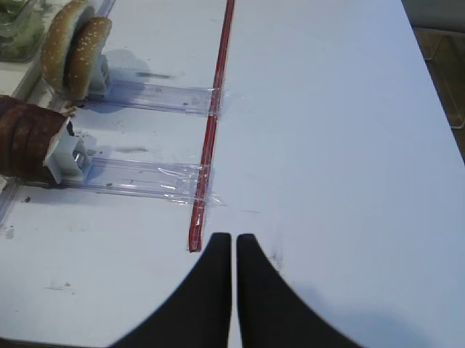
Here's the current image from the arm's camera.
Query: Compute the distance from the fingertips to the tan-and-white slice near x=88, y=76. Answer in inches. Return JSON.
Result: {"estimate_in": 10.8}
